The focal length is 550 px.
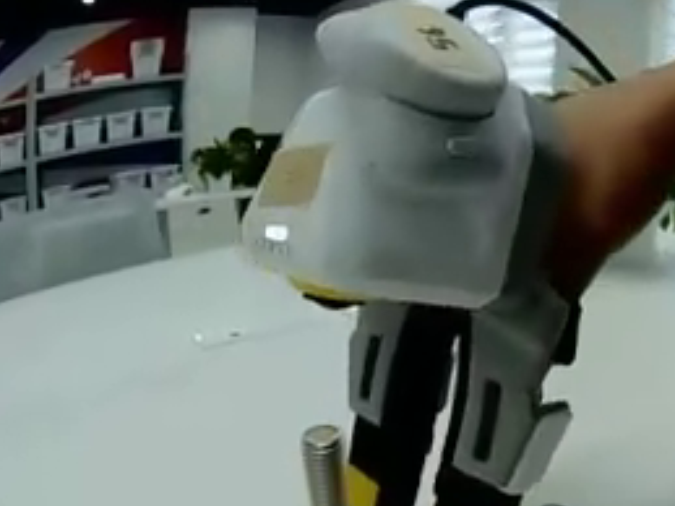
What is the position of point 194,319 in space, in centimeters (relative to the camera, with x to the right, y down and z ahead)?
(-17.7, 7.2, 66.3)

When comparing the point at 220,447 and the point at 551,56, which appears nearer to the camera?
the point at 220,447

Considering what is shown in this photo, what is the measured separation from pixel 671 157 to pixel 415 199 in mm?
103

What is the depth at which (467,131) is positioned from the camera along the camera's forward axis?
114 mm

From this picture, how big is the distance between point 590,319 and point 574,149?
0.488 metres

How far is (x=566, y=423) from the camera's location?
159mm

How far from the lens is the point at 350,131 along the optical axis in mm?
124

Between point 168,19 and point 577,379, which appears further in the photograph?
point 168,19

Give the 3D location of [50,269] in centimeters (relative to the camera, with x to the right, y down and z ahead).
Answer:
(-56.7, -0.8, 98.8)

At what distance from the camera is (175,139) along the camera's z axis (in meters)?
5.037

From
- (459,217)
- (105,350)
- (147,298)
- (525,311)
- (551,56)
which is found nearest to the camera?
(459,217)

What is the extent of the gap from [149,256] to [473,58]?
1083mm

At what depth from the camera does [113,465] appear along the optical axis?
1.109ft

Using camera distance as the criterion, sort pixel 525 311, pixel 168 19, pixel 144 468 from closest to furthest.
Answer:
pixel 525 311 < pixel 144 468 < pixel 168 19

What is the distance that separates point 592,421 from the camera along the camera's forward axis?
1.135ft

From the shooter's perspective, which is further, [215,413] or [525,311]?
[215,413]

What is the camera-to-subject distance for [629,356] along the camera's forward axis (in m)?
0.466

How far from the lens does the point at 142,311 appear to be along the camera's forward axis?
0.724m

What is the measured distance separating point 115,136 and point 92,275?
418.4cm

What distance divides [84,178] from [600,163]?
5.108m

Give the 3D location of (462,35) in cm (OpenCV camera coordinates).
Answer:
(2.5, -5.1, 11.9)

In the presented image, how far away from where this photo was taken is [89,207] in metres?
1.055

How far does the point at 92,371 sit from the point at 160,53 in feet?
16.578
